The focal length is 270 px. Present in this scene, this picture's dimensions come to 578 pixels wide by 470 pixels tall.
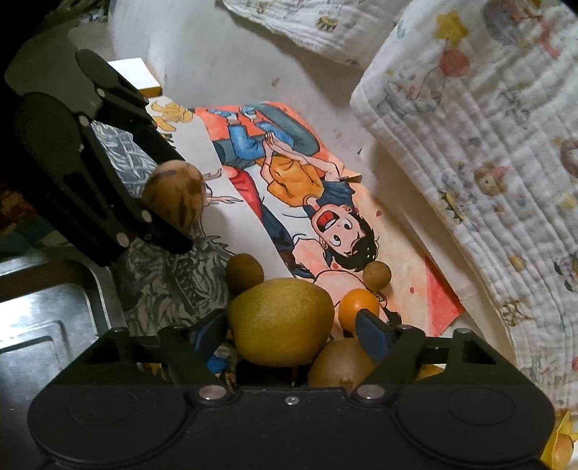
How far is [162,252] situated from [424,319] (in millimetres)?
253

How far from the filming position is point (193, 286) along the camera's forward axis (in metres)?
0.174

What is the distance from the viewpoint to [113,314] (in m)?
0.129

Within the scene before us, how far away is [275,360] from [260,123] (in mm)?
276

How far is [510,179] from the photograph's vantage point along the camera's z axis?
0.167 m

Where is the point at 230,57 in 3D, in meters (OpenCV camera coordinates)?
(-0.122, -0.374, 0.419)

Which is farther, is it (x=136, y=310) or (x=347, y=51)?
(x=347, y=51)

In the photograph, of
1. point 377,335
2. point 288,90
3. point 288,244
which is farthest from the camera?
point 288,90

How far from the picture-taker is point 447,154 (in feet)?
0.634

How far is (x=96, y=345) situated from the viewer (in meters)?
0.067

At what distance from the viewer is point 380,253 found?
0.907ft

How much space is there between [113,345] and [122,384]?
2.7 cm

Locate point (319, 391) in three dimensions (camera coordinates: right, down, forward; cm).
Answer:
(0.6, 3.3, 5.7)

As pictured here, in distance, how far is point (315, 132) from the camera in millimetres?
341

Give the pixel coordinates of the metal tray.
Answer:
(43,325)

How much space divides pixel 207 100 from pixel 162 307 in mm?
527

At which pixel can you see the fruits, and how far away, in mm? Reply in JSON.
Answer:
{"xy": [280, 322], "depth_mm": 135}

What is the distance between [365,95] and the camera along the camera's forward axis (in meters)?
0.198

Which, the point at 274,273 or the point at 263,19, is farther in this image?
the point at 263,19
